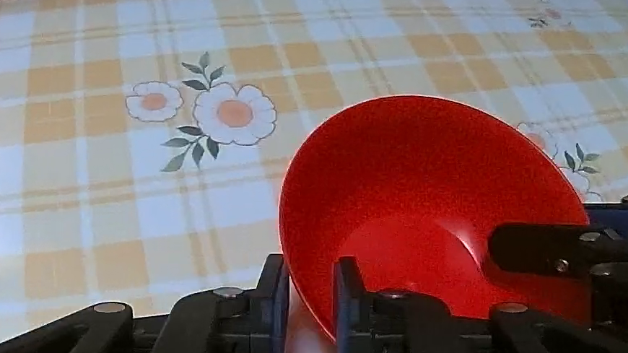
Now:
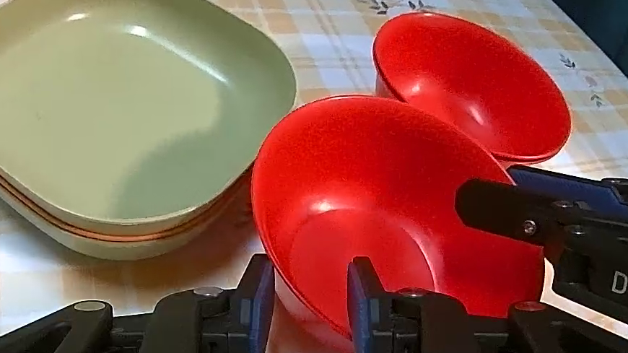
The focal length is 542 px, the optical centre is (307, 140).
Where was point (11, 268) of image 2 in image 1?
out of view
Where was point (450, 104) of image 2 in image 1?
out of view
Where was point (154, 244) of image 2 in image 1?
out of view
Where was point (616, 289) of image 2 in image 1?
on the gripper
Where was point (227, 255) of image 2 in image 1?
out of view
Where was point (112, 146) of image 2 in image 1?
out of view
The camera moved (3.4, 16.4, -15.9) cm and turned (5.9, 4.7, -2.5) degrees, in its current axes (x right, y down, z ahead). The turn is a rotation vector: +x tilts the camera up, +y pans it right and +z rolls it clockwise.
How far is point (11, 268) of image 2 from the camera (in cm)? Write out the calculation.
In image 1: out of view, so can't triangulate
Depth by eye ≈ 19.7 cm
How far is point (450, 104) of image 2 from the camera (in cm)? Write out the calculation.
In image 1: out of view, so can't triangulate
Depth by eye ≈ 33.5 cm
